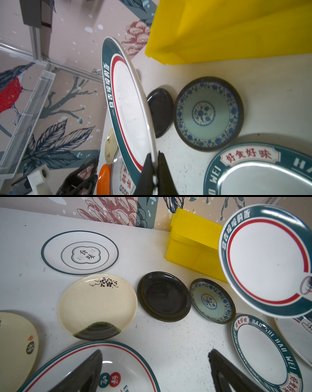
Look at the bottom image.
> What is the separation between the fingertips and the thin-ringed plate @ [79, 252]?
My estimate: 34.4 cm.
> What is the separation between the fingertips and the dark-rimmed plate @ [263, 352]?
My estimate: 36.5 cm.
